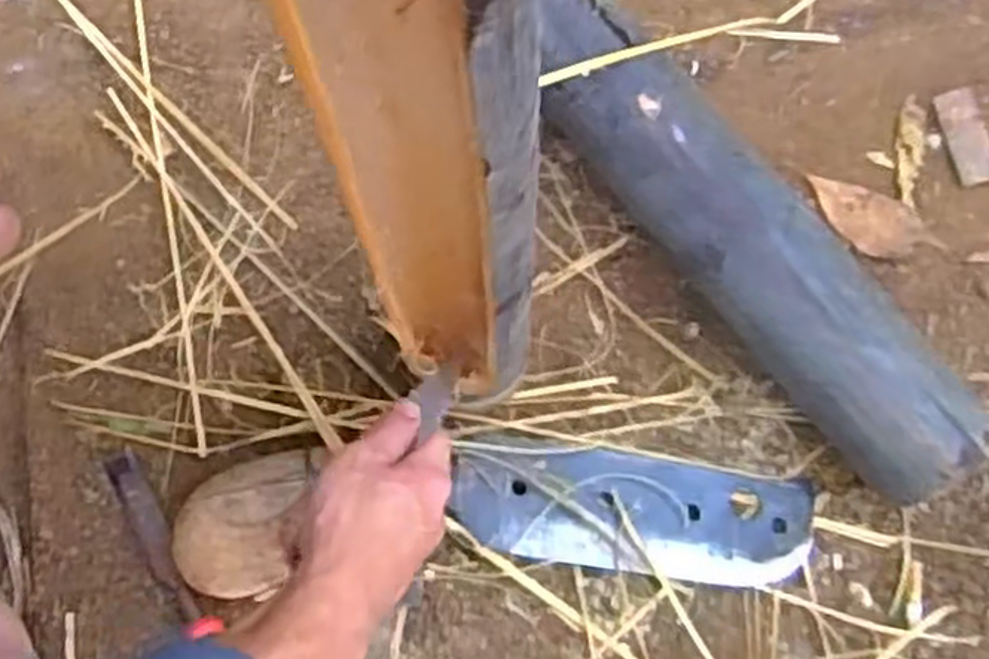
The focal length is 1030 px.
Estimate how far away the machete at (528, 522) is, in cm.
61.4
